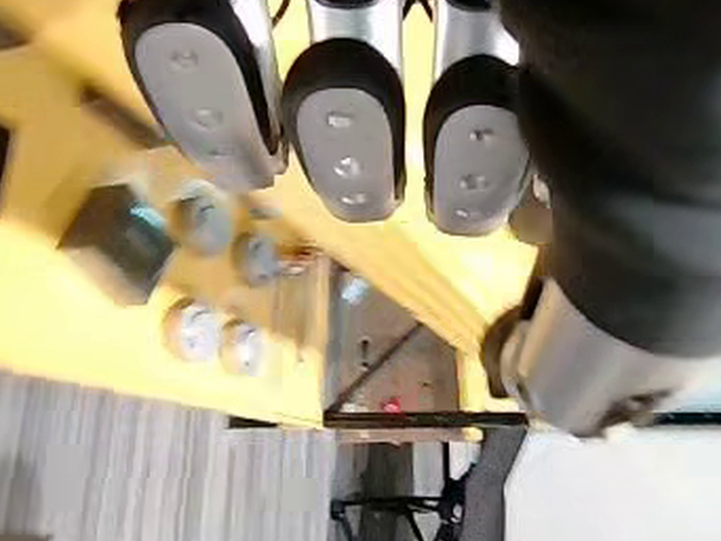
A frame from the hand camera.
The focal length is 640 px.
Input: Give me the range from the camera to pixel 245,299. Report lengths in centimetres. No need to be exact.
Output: around 97 cm
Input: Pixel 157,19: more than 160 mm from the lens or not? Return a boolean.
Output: false
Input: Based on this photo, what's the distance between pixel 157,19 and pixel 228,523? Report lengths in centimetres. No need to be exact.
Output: around 132 cm
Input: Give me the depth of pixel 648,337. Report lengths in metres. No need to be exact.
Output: around 0.10 m
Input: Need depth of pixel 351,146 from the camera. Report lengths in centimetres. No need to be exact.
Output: around 10 cm
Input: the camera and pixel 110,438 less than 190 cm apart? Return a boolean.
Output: true
